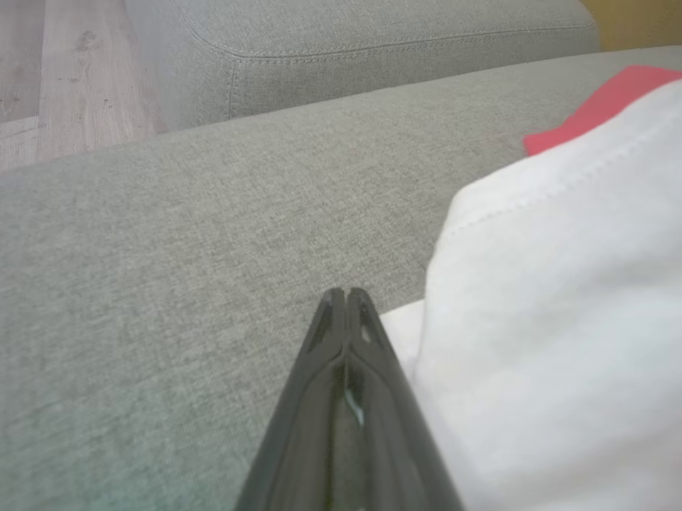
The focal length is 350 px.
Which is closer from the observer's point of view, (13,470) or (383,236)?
(13,470)

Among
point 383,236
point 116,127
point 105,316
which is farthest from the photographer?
point 116,127

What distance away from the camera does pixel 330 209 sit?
0.123 m

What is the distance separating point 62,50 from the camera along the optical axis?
92.5cm

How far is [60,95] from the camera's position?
0.796m

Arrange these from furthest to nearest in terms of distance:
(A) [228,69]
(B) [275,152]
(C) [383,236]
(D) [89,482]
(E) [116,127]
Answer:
1. (E) [116,127]
2. (A) [228,69]
3. (B) [275,152]
4. (C) [383,236]
5. (D) [89,482]

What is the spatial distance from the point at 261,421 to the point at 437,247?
0.073m

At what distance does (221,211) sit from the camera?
121mm

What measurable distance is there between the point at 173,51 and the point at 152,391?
14.55 inches

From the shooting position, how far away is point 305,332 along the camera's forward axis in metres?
0.090

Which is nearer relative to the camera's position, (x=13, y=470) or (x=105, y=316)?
(x=13, y=470)

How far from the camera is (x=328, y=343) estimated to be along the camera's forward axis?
0.080 m

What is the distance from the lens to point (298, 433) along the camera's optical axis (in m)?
0.060

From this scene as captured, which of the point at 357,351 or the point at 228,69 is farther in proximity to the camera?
the point at 228,69

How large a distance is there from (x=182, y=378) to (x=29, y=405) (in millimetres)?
34

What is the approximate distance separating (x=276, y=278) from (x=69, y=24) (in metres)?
1.401

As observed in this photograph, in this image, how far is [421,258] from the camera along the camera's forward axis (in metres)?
0.110

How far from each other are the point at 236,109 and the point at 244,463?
298 millimetres

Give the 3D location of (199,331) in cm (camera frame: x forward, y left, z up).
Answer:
(8.9, 3.7, -2.0)

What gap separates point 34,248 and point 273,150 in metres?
0.091

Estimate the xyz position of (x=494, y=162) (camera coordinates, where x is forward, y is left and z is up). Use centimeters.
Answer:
(14.7, -6.5, 4.0)

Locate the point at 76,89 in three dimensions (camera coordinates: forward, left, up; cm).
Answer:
(81.6, 62.4, 39.3)

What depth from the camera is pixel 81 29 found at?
3.312 ft
